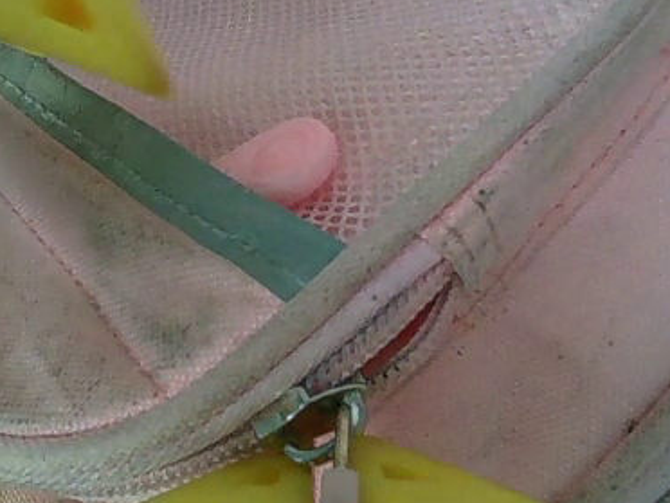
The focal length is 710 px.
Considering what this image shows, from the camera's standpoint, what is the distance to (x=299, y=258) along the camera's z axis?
82 mm

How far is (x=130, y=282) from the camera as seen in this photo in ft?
0.31

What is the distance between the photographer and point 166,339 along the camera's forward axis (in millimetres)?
86

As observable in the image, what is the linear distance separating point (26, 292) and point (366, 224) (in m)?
0.05

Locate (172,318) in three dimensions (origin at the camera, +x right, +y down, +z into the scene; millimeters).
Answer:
(-20, 8, 87)

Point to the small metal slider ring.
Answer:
(323, 415)

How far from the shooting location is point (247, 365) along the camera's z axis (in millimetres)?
77

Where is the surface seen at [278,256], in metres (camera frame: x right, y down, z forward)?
(-0.007, 0.001, 0.084)

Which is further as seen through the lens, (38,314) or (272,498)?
(38,314)

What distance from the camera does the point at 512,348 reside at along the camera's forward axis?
11.2 centimetres

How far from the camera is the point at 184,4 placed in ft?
0.43

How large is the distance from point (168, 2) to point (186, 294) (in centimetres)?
7.1

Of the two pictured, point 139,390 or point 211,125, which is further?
point 211,125

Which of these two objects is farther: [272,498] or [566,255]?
[566,255]

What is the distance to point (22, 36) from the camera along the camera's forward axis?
0.08 metres

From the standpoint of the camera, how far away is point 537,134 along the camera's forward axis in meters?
0.09

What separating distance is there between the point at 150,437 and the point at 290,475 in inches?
0.64

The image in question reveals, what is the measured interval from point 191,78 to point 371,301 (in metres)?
0.06
